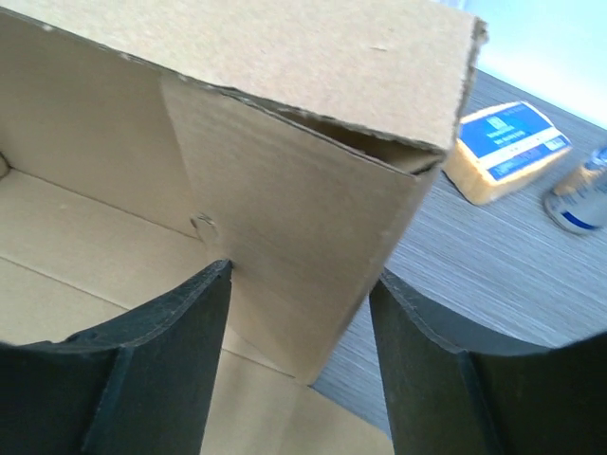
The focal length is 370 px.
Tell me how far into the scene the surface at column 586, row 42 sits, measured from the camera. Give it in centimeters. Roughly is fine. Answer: It's 38 cm away.
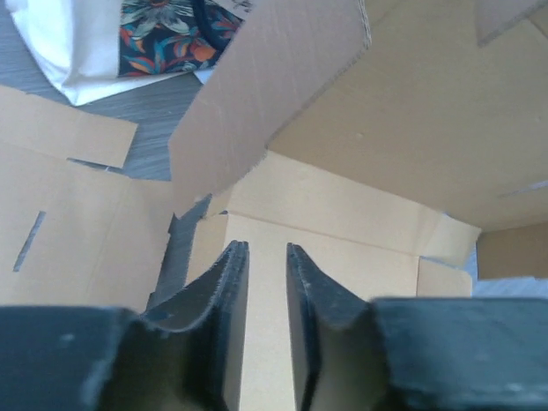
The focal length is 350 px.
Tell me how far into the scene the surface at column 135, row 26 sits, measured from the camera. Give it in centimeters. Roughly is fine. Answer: It's 35 cm away.
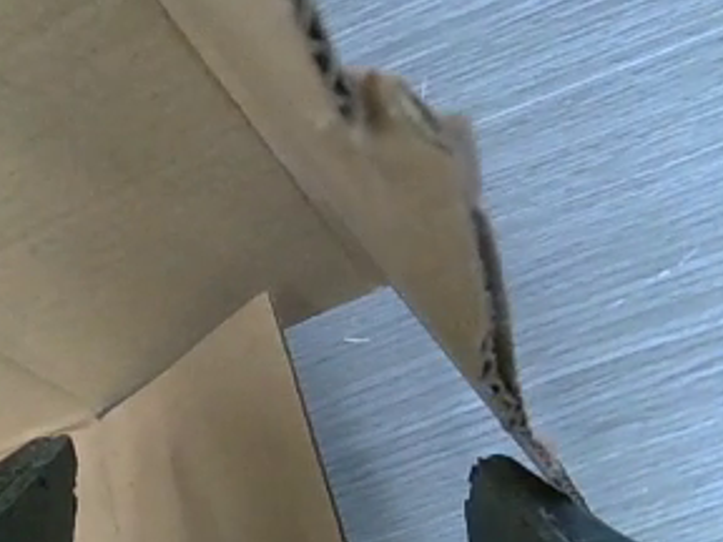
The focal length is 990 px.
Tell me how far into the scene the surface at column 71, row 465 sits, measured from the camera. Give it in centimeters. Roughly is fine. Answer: It's 15 cm away.
